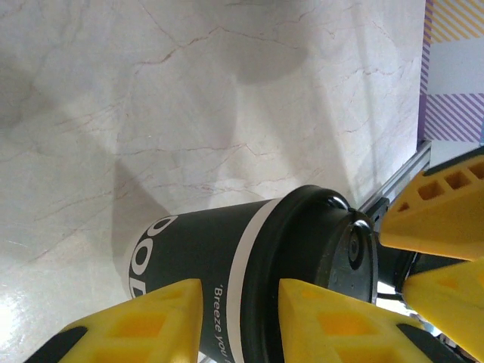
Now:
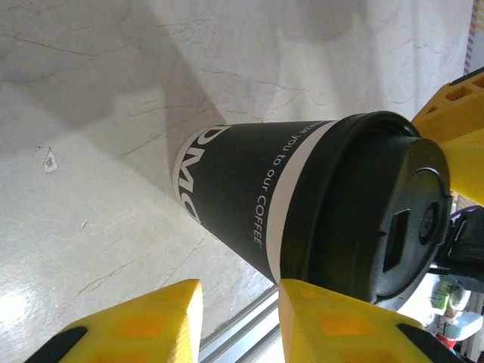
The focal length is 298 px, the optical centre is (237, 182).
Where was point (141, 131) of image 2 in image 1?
[53, 232]
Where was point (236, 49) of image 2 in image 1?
[156, 125]
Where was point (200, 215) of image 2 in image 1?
hidden
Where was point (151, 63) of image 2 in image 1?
[55, 162]
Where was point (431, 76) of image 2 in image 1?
[385, 97]
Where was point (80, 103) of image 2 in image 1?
out of view
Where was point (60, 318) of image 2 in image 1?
out of view
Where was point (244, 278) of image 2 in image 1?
hidden
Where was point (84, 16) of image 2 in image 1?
out of view
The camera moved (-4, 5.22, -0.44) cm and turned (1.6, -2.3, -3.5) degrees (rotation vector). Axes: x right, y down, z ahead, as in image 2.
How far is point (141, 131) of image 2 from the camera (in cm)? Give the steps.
Same point in image 1: (53, 232)
Lens distortion: small
With the camera's turn undone = (53, 232) rotated by (-1.6, 2.3, 3.5) degrees = (65, 229)
Parallax in y = 229 - 131 = 98 px
Pixels from centre = 229 - 182 = 47 px
Depth = (focal length * move down - pixels from centre * move ahead) / parallax = (298 * 5.22 - 47 * (-0.44)) / 98 = (1555.56 - (-20.68)) / 98 = 1576.24 / 98 = 16.1 cm
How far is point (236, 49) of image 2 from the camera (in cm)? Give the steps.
Same point in image 1: (156, 125)
Lens distortion: small
With the camera's turn undone = (156, 125) rotated by (-1.6, 2.3, 3.5) degrees = (172, 130)
Parallax in y = 130 - 49 = 81 px
Pixels from centre = 130 - 182 = -52 px
Depth = (focal length * move down - pixels from centre * move ahead) / parallax = (298 * 5.22 - (-52) * (-0.44)) / 81 = (1555.56 - 22.88) / 81 = 1532.68 / 81 = 18.9 cm
